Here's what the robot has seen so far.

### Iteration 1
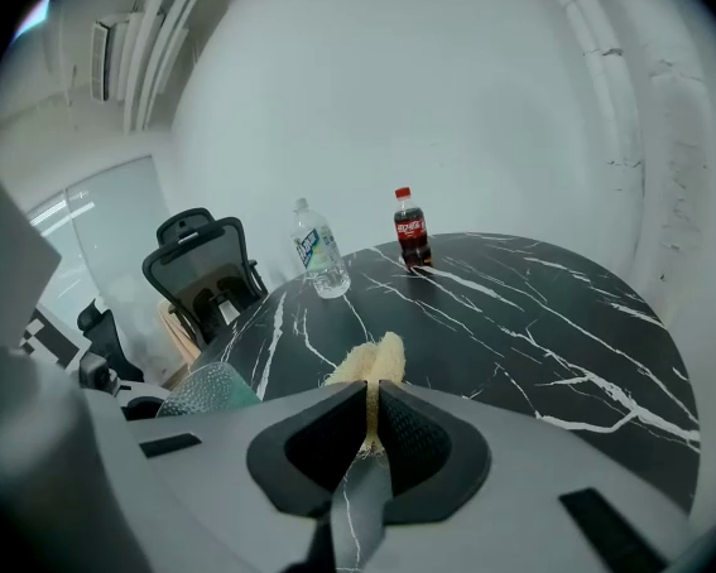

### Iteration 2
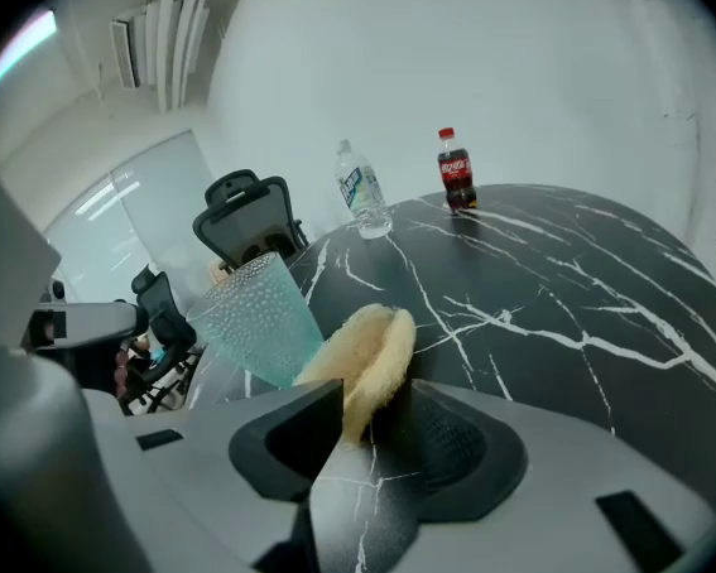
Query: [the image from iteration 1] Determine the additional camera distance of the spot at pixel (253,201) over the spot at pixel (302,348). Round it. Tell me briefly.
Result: 0.87 m.
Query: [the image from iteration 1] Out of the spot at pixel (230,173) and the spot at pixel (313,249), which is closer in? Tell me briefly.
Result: Looks like the spot at pixel (313,249).
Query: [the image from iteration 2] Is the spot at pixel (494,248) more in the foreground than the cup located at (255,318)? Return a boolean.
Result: false
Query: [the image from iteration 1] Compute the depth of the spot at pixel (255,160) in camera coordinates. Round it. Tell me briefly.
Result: The camera is 0.97 m from the spot at pixel (255,160).
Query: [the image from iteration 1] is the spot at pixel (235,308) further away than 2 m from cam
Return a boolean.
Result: false
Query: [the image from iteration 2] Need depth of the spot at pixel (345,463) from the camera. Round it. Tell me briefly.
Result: Somewhere near 0.09 m.
